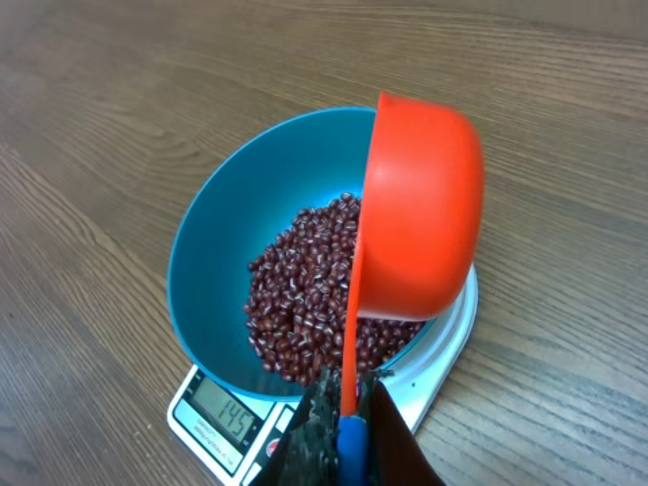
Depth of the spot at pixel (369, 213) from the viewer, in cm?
Somewhere near 10.2 cm.
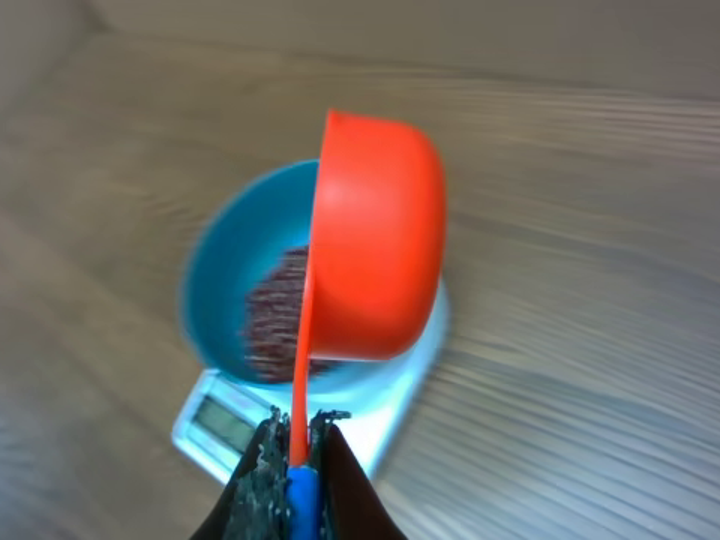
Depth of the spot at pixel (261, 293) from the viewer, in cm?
Somewhere near 37.3 cm.
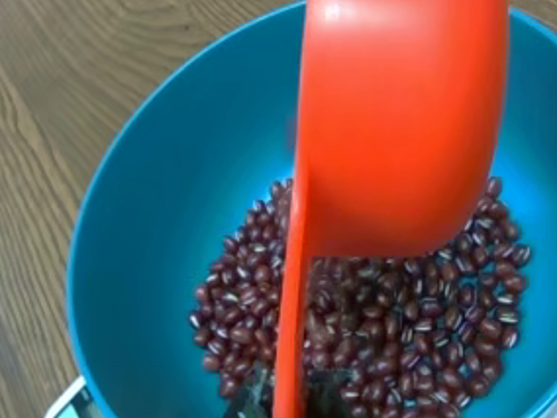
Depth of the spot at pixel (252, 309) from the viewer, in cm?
Somewhere near 23.0 cm.
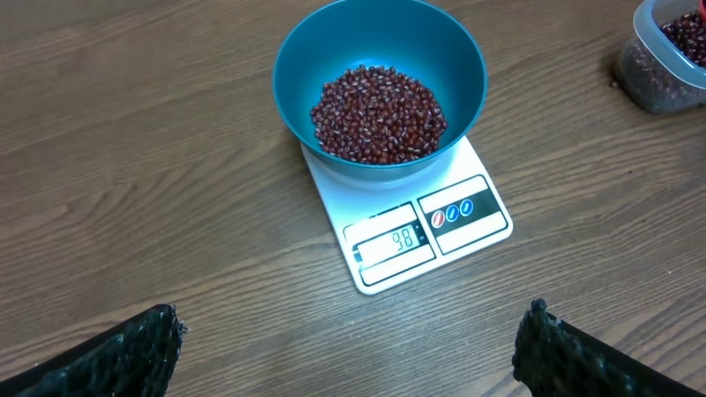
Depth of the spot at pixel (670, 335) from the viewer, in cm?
Somewhere near 29.9 cm.
